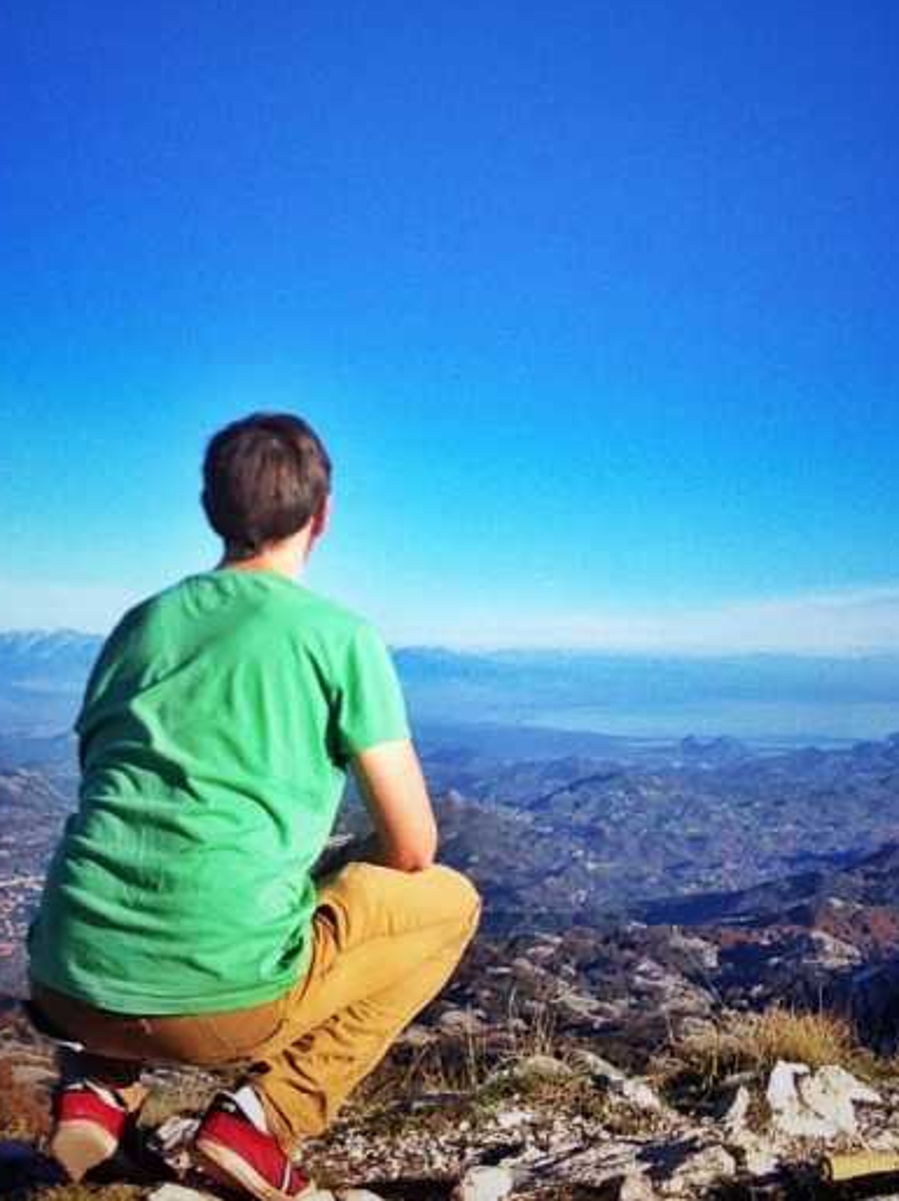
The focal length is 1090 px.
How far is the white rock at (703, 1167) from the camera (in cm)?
378.9
